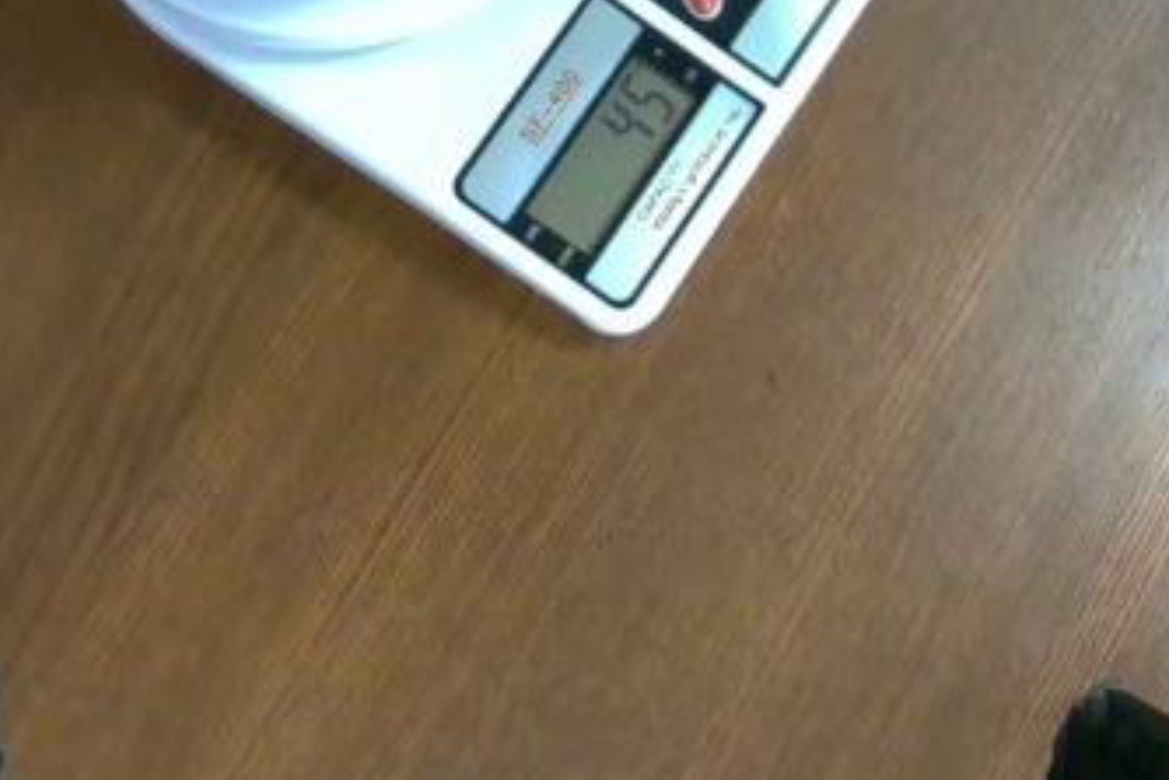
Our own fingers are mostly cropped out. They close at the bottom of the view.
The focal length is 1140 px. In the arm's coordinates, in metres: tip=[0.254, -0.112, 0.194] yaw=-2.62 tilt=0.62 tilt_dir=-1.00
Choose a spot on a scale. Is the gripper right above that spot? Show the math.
Scale: pixel (558, 71)
Spot straight below the gripper: (563, 598)
Offset right in the picture ~ -0.002 m
Offset up in the picture ~ 0.136 m
Picture right, in the arm's axes = (cos(yaw), sin(yaw)) = (cos(-2.62), sin(-2.62)) = (-0.867, -0.498)
Picture up, in the arm's axes = (-sin(yaw), cos(yaw)) = (0.498, -0.867)
Move = offset right * picture right + offset up * picture up = -0.002 * (-0.867, -0.498) + 0.136 * (0.498, -0.867) = (0.069, -0.117) m
Target = tip + move = (0.254, -0.112) + (0.069, -0.117) = (0.323, -0.229) m
Length of the move = sqrt(0.069**2 + (-0.117)**2) = 0.136 m
Lined up (within 0.02 m)? 0.136 >= 0.02, so no
